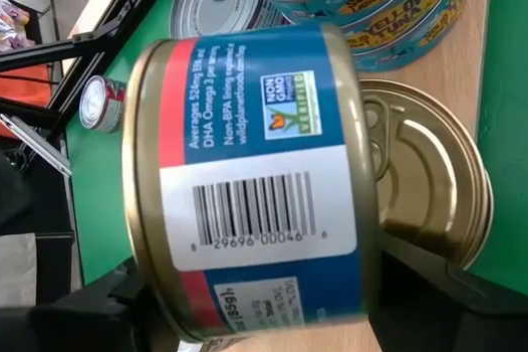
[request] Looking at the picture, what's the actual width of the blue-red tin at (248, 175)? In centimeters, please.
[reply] It measures about 4.8 cm.
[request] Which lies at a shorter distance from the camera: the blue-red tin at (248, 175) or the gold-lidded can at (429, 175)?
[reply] It's the blue-red tin.
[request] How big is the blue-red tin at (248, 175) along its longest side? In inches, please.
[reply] 2.8 in.
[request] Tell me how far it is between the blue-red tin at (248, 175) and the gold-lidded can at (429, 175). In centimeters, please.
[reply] Approximately 7.8 cm.
